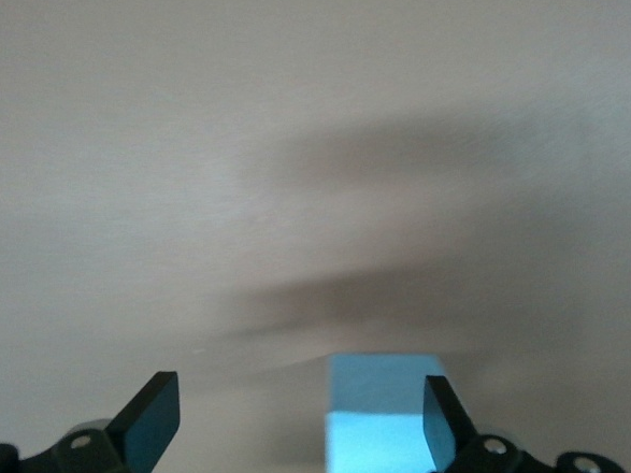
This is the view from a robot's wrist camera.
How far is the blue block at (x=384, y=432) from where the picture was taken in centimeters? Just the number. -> 18.3
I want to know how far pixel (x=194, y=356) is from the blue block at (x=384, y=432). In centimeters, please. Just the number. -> 11.4
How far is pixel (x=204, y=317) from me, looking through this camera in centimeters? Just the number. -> 23.2
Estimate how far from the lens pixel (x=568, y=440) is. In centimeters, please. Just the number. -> 23.4
